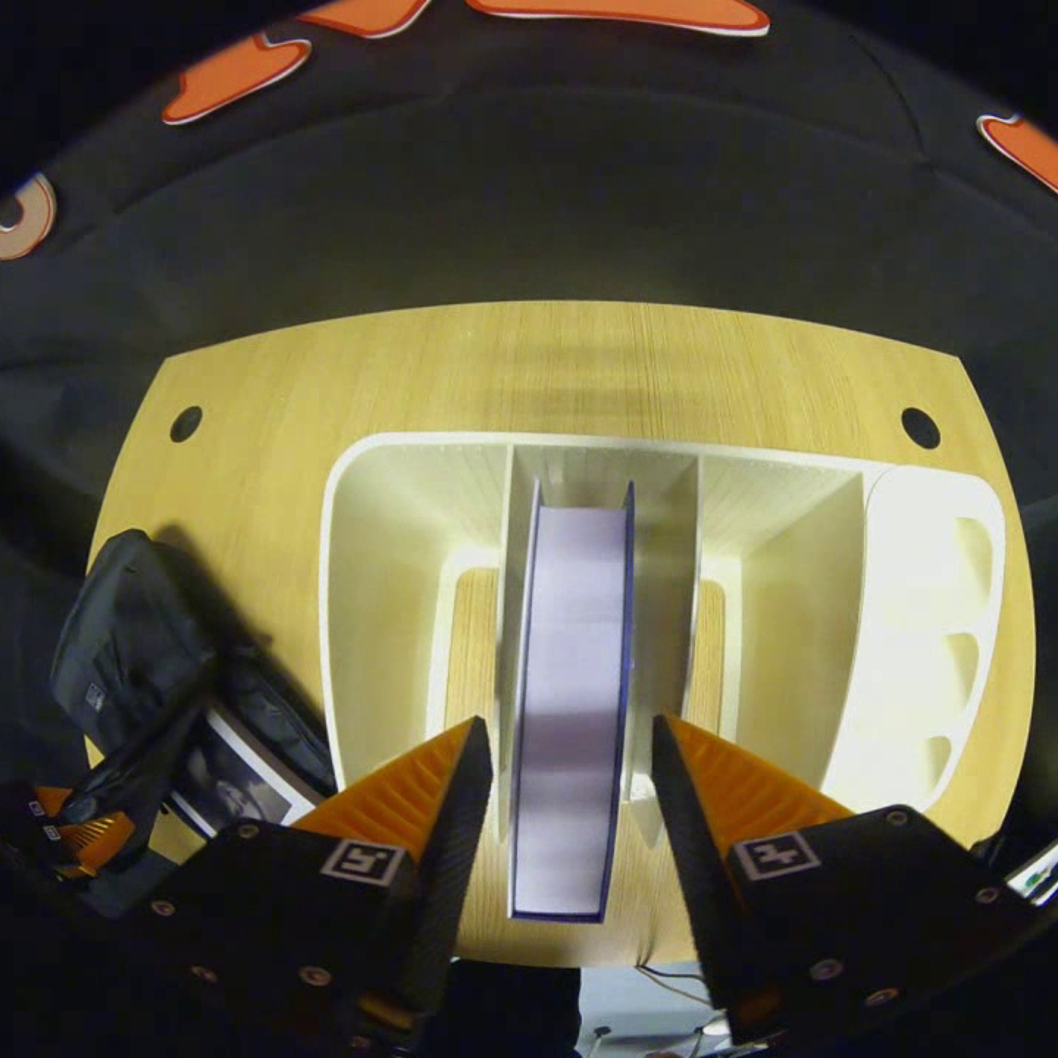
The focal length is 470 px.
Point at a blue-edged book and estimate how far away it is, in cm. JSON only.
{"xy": [569, 663], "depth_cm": 12.7}
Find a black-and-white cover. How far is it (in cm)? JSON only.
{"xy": [243, 786], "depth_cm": 27.8}
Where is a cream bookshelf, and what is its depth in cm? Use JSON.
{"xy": [378, 588], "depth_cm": 25.8}
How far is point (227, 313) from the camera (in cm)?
38.9
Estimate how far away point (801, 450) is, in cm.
37.4
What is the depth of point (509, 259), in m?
0.347
